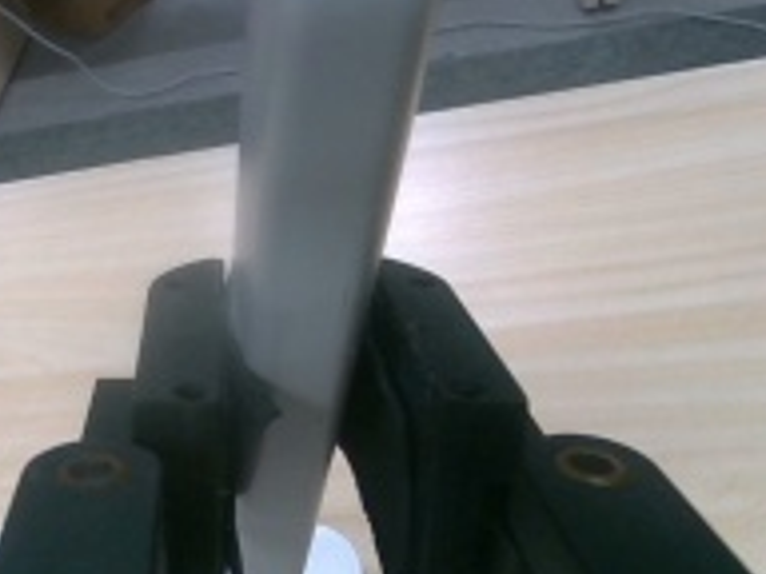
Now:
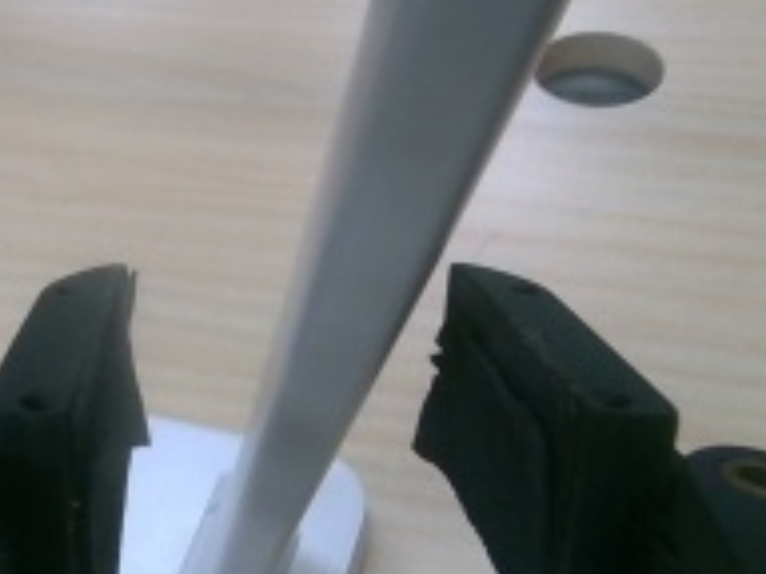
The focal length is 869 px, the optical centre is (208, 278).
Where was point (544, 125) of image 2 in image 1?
hidden
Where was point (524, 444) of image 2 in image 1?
on the gripper
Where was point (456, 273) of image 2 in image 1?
on the gripper
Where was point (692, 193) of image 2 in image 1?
hidden
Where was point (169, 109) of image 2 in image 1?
out of view
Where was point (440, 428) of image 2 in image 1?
on the gripper
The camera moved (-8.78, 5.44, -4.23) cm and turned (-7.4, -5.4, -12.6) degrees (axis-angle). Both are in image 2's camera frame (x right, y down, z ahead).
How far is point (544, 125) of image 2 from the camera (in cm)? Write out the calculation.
Same point in image 1: hidden, so can't triangulate
Depth by eye ≈ 33.4 cm
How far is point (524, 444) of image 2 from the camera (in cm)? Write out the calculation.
Same point in image 1: it moves with the camera, so can't triangulate
Depth by eye ≈ 7.9 cm
